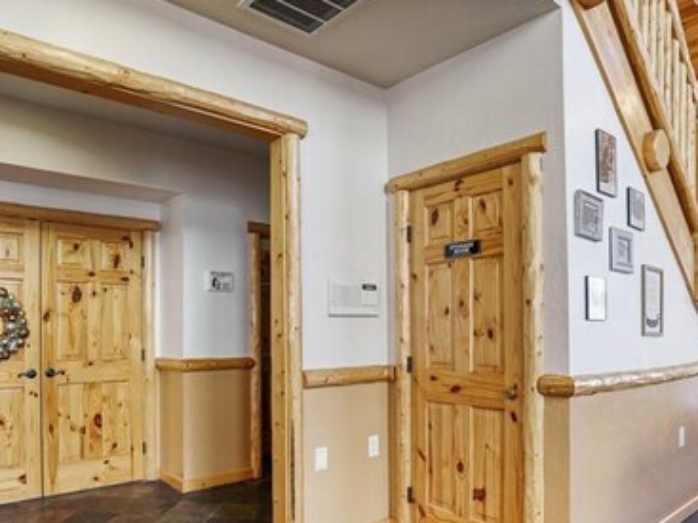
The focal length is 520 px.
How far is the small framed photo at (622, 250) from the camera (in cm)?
265.6
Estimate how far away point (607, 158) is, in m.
2.56
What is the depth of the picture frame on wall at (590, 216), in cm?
243.0
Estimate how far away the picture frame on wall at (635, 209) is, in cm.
278.5
